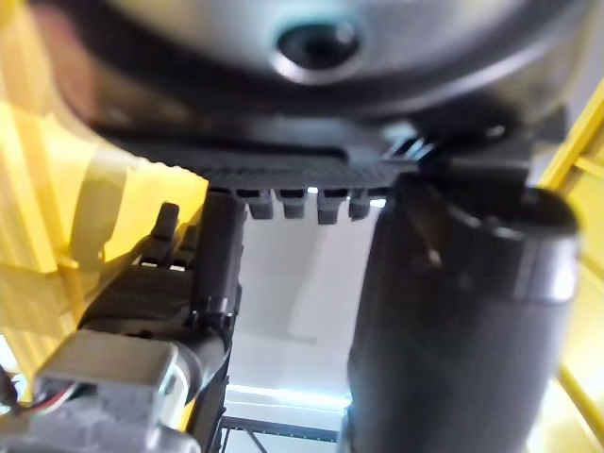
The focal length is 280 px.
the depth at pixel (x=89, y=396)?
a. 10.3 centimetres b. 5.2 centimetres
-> a.
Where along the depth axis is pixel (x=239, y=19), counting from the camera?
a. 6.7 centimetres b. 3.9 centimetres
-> b.
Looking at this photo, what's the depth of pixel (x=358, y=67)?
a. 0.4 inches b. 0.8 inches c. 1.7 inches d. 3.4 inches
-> c.
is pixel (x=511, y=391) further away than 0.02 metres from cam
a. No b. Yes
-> b.
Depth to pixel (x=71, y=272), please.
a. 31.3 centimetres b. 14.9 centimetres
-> b.
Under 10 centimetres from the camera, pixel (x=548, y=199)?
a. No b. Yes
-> b.
